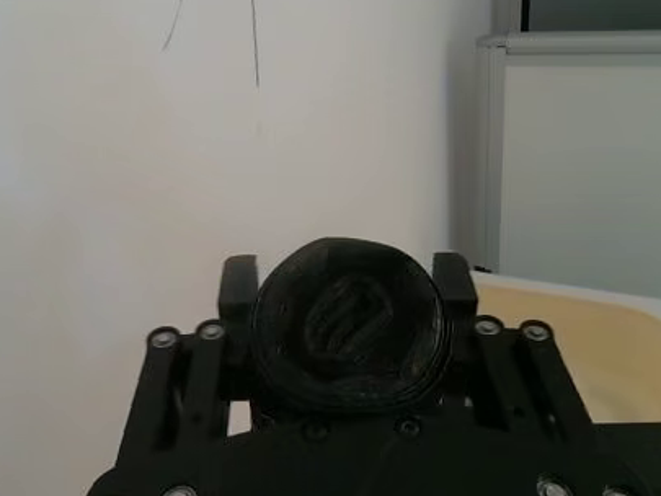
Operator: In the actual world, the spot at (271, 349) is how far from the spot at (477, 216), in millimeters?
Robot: 1001
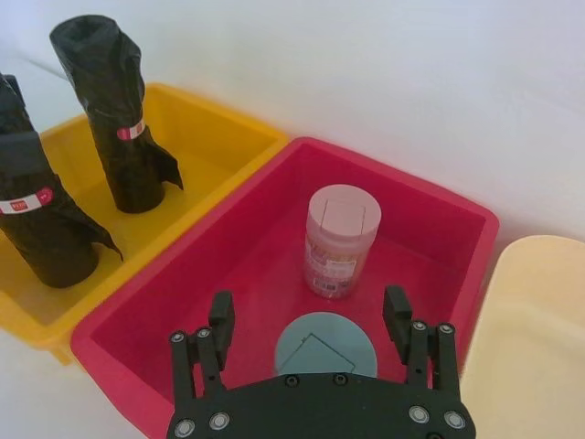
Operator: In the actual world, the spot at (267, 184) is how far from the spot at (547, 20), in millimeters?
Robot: 205
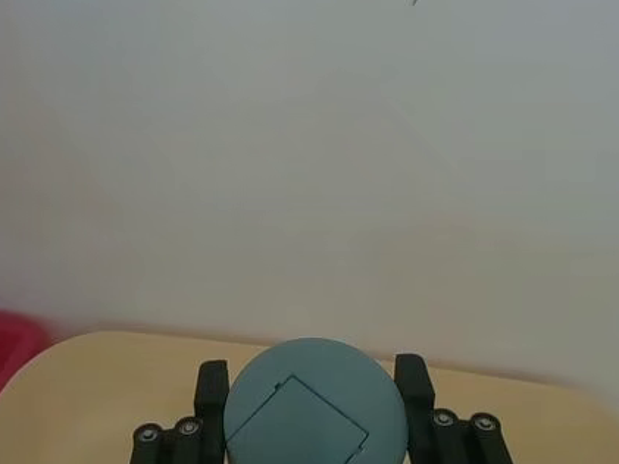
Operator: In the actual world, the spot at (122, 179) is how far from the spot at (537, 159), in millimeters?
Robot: 206
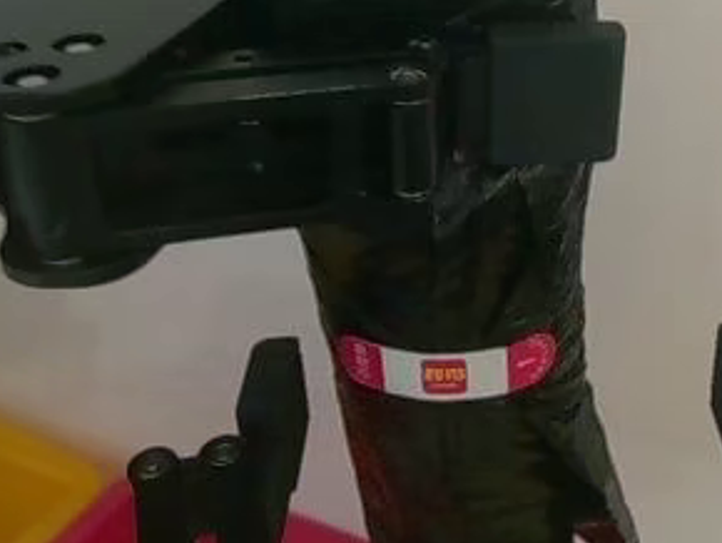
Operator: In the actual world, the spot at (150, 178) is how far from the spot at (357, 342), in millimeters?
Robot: 56
